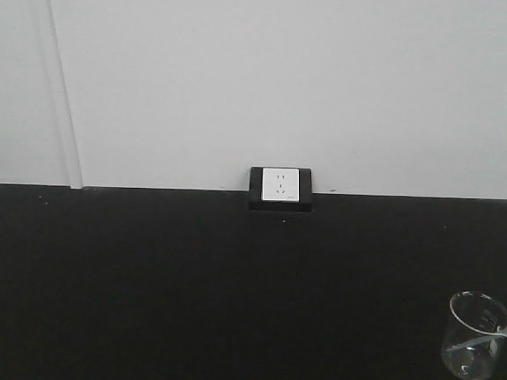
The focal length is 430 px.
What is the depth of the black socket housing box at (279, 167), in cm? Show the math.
Opposite edges: (249, 167), (309, 167)
Real size ≈ 14.5 cm
Size in pixels = 309 − 249 = 60 px
Distance from the camera = focal length × real size / size in pixels = 430 × 14.5 / 60 = 103.9 cm
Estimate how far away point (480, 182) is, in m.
1.04
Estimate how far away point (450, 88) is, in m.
0.95
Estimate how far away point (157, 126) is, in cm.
102.0
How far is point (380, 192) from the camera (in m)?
1.06
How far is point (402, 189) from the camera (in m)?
1.06
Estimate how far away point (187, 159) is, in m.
1.05
